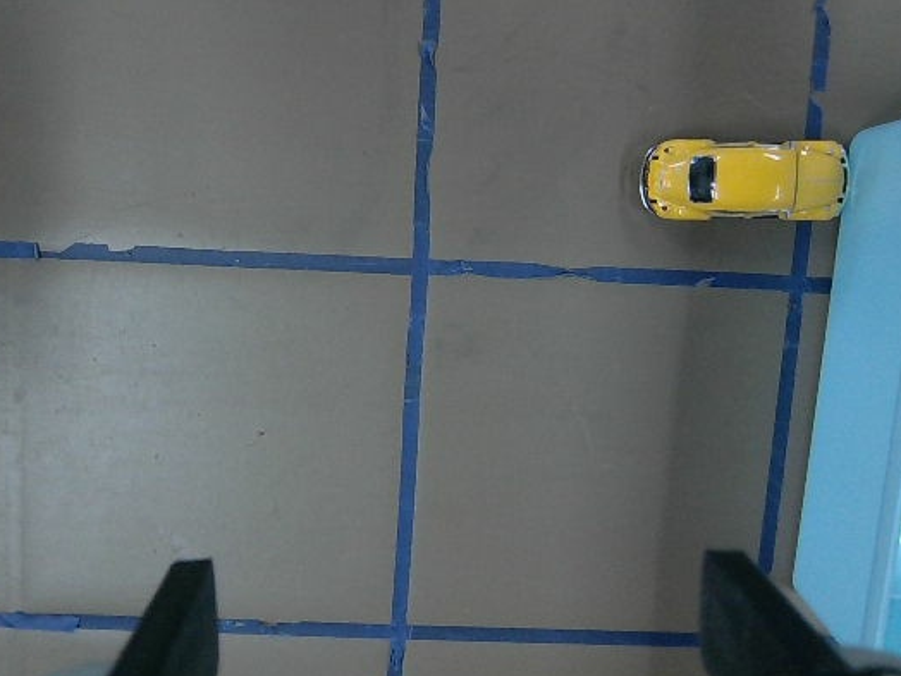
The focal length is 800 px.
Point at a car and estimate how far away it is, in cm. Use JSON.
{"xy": [693, 178], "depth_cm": 46.1}
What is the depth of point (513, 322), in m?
0.502
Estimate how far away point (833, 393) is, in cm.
49.1
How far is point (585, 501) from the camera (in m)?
0.517
